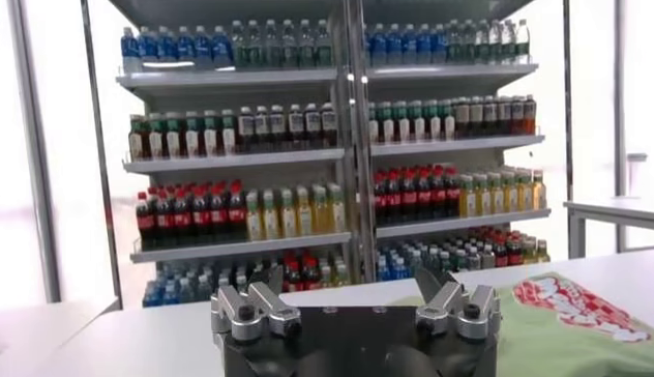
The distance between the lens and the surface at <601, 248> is seven feet.
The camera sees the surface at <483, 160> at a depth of six feet.
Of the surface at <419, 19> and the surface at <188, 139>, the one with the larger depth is the surface at <419, 19>.
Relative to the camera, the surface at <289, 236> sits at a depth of five feet.
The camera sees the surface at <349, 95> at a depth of four feet.
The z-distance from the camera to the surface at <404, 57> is five feet.
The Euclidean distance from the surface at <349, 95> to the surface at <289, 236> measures two feet.
